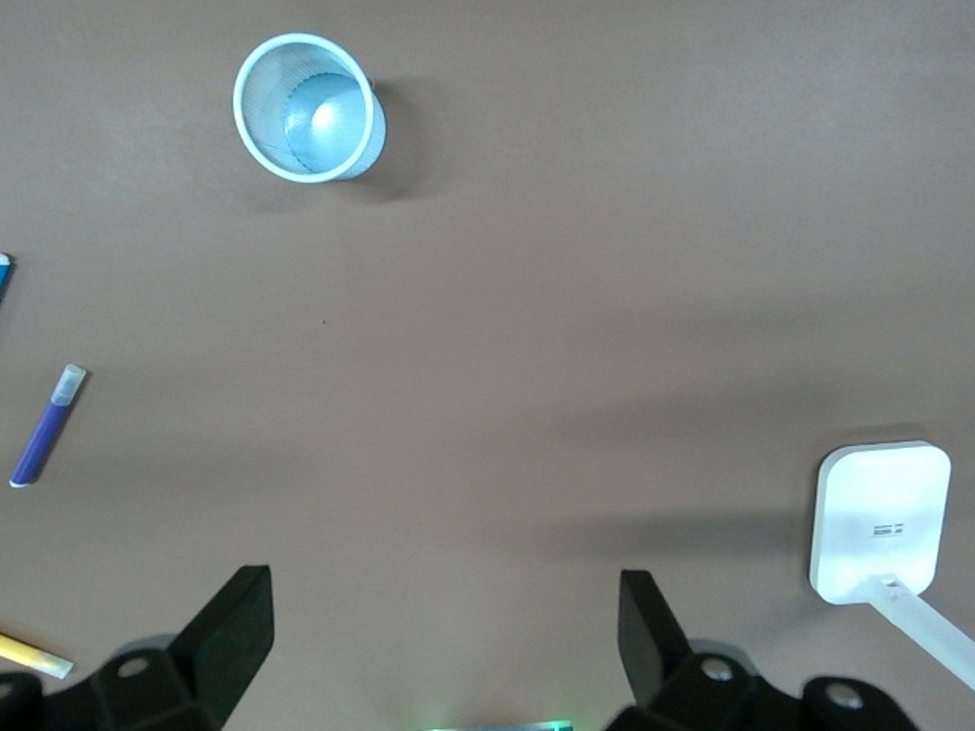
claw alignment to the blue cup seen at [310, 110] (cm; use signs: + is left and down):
[13.0, -22.8]
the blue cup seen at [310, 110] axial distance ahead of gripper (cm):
33.1
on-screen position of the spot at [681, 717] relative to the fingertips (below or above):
below
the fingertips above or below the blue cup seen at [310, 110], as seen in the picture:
below
